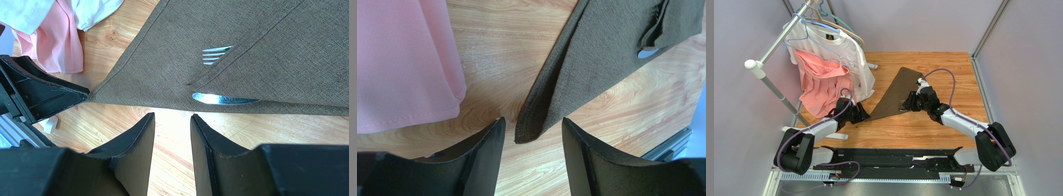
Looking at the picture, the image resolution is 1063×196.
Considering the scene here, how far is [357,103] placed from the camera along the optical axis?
0.076 meters

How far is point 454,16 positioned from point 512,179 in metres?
0.154

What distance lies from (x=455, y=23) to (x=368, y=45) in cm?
5.3

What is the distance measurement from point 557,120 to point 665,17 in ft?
0.794

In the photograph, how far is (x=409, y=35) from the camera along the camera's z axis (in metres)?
0.074

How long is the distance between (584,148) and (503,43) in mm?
96

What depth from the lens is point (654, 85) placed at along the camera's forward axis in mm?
331

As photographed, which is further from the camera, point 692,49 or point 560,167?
point 692,49

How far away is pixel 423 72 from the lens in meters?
0.082

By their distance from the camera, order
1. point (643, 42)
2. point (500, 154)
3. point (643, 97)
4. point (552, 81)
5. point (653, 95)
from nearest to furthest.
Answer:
1. point (500, 154)
2. point (552, 81)
3. point (643, 42)
4. point (643, 97)
5. point (653, 95)

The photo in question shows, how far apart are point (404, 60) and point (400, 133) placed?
59 millimetres

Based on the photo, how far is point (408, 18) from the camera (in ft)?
0.238

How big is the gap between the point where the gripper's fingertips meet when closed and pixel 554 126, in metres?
0.054

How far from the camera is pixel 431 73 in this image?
8.3cm

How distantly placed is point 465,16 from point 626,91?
24.8 cm

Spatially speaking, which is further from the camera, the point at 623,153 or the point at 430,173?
the point at 623,153

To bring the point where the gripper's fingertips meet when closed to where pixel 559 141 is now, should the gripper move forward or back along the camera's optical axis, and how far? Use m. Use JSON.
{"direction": "forward", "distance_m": 0.060}

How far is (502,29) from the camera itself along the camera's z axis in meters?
0.131

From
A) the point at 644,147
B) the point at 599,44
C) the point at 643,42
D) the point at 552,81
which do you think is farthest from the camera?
the point at 644,147

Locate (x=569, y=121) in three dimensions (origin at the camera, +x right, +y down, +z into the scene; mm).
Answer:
(27, 16, 133)

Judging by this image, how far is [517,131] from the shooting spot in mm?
160

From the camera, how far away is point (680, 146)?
23.79 inches

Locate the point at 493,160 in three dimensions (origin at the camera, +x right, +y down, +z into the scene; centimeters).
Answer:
(-2.4, 3.6, 10.5)

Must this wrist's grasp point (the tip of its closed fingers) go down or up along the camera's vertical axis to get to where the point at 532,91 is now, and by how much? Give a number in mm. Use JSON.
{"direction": "up", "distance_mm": 26}

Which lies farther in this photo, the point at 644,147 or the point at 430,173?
the point at 644,147

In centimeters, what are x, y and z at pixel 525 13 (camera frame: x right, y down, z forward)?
(-0.7, -6.8, 13.8)

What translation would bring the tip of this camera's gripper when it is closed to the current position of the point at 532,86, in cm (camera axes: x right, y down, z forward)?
(0.0, -3.1, 1.4)
